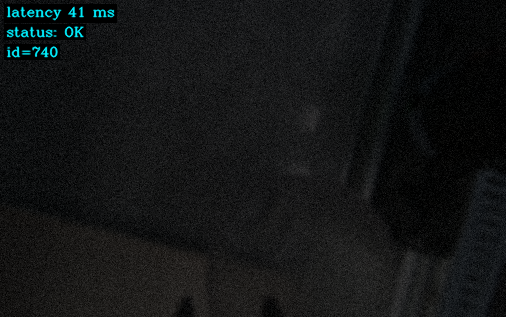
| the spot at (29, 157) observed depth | 171 millimetres. |
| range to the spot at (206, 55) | 190 millimetres. |
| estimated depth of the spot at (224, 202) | 194 millimetres. |
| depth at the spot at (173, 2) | 186 millimetres. |
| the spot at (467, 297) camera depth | 229 millimetres. |
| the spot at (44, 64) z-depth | 172 millimetres. |
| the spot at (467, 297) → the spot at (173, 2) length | 320 millimetres. |
